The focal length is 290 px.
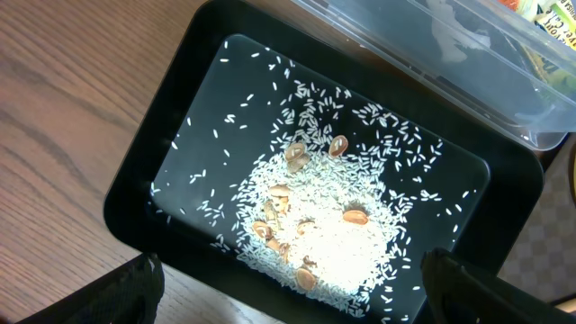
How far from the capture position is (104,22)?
238mm

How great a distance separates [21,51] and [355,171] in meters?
0.291

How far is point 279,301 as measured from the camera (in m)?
0.225

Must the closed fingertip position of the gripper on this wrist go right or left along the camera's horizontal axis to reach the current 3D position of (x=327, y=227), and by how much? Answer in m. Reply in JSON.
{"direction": "right", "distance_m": 0.031}

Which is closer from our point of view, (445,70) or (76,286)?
(445,70)

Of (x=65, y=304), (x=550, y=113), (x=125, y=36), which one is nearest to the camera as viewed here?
(x=65, y=304)

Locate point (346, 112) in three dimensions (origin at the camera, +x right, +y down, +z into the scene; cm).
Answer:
(4.5, -4.0, 23.7)

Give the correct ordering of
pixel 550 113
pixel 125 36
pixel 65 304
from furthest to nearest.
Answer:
pixel 125 36, pixel 550 113, pixel 65 304

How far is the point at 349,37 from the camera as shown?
0.233 meters

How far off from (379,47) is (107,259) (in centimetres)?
28.5

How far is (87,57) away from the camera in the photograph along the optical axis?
0.239m

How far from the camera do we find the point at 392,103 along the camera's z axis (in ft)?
0.765

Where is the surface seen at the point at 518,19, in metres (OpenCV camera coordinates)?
(0.108, -0.068, 0.136)

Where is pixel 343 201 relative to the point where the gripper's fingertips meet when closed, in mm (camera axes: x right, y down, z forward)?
(44, -2, 143)

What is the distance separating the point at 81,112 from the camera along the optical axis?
240 mm

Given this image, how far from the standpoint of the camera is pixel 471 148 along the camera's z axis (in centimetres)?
23.5

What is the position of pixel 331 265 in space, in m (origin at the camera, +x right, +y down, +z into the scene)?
(0.034, 0.085, 0.240)

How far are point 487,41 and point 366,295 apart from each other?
0.202 m

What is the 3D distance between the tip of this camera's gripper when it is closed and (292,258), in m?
0.151

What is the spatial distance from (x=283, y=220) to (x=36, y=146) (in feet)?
0.704

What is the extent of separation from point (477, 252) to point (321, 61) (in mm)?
192

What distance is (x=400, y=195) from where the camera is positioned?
0.240m

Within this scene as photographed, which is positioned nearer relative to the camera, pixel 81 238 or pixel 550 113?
pixel 550 113

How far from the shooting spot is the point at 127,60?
239 mm

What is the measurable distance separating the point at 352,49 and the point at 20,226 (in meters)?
0.313

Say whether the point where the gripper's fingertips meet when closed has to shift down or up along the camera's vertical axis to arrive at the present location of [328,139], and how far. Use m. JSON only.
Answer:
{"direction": "up", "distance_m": 0.053}

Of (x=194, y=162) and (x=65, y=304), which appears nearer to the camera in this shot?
(x=65, y=304)
